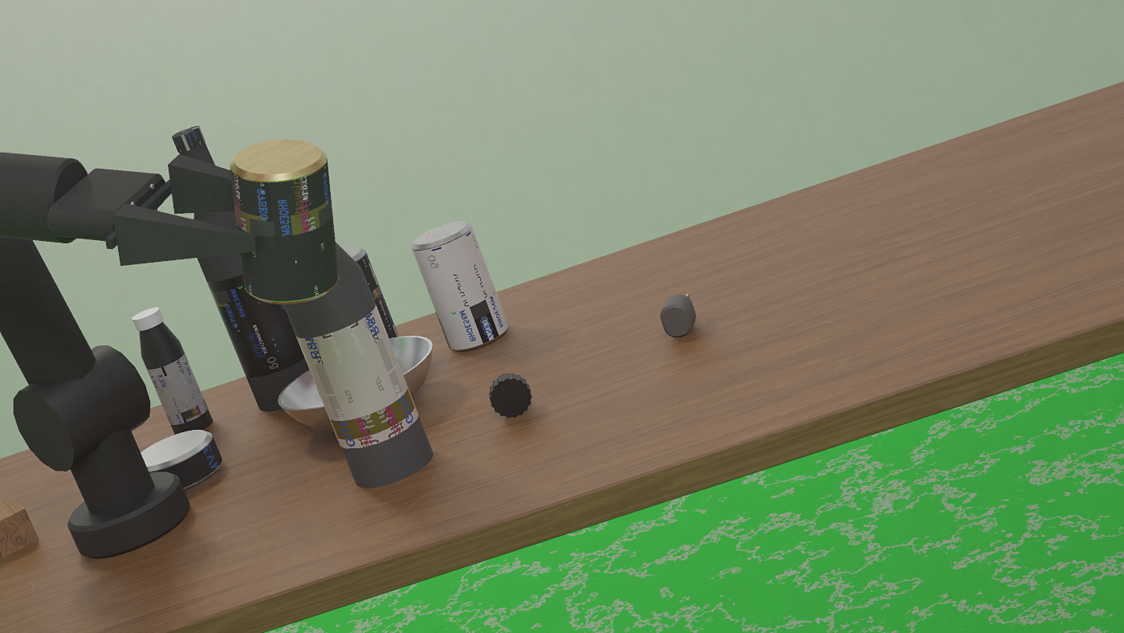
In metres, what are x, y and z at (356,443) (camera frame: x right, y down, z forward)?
(-0.183, 0.113, 1.907)

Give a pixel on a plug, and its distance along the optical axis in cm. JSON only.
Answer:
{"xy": [678, 316], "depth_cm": 200.9}

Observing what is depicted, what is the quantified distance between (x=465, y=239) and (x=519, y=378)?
10.04 inches

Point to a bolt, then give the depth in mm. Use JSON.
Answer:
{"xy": [510, 395], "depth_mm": 1960}

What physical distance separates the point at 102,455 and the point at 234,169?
46.3cm

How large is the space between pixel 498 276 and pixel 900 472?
121.0cm

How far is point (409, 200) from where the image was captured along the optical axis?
4339mm

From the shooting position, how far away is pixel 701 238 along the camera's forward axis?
7.534 ft

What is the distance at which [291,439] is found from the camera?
2129 millimetres

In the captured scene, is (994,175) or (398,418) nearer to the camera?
(398,418)

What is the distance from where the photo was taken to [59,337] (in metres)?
1.952

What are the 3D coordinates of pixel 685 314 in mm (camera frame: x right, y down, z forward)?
(115, -2, 2007)

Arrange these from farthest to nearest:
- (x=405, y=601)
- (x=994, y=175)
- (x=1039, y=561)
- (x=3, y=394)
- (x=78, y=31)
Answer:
(x=3, y=394)
(x=78, y=31)
(x=405, y=601)
(x=1039, y=561)
(x=994, y=175)

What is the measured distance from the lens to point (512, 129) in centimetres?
425.4

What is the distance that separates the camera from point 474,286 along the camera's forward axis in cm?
217.7

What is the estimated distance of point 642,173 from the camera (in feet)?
13.930

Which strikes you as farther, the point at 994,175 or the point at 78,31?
the point at 78,31

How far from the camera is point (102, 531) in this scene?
197.0 cm

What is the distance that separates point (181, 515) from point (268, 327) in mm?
272
